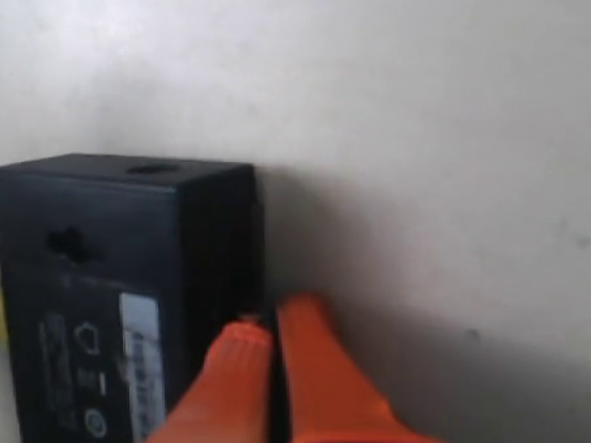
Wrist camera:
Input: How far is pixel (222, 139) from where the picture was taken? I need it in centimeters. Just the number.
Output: 13.6
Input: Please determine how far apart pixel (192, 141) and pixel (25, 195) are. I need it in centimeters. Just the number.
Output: 3.8
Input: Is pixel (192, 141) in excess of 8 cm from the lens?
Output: yes
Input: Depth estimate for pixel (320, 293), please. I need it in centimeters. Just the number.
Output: 12.9
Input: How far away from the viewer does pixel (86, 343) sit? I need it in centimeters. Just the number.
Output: 11.8
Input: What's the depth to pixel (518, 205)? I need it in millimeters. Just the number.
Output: 106
